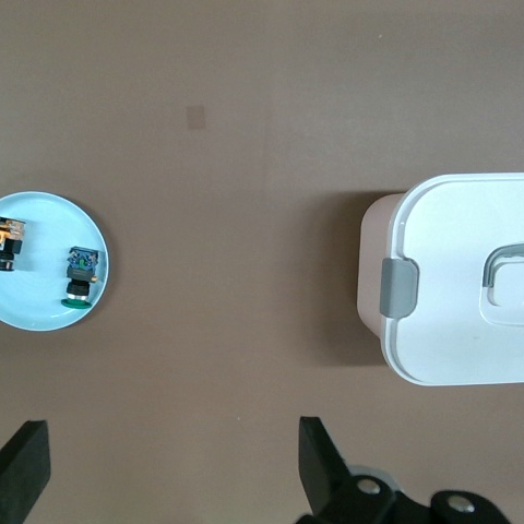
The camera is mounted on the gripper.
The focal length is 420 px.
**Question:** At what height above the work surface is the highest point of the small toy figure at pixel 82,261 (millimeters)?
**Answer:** The top of the small toy figure at pixel 82,261 is 30 mm above the work surface.

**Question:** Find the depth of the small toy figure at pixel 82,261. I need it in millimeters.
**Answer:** From where the picture was taken, the small toy figure at pixel 82,261 is about 547 mm away.

